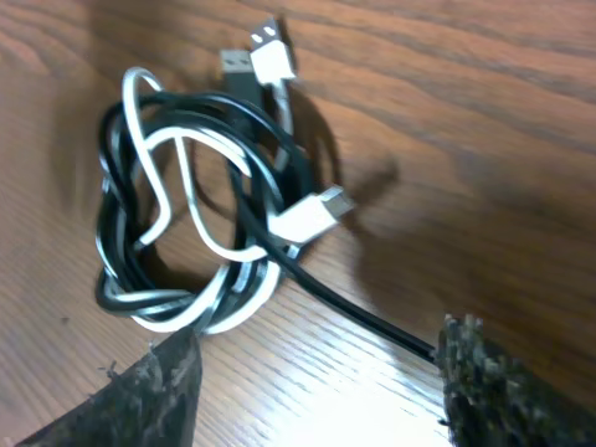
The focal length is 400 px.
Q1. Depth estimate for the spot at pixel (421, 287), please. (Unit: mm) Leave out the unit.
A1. 125

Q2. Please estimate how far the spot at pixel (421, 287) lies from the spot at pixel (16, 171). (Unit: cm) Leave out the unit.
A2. 24.8

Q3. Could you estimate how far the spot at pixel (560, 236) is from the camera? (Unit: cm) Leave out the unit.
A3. 10.7

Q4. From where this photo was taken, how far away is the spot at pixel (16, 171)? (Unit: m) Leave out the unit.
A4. 0.248

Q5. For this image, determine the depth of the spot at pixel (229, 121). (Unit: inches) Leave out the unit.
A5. 5.6

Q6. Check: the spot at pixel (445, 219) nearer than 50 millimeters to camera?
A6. No

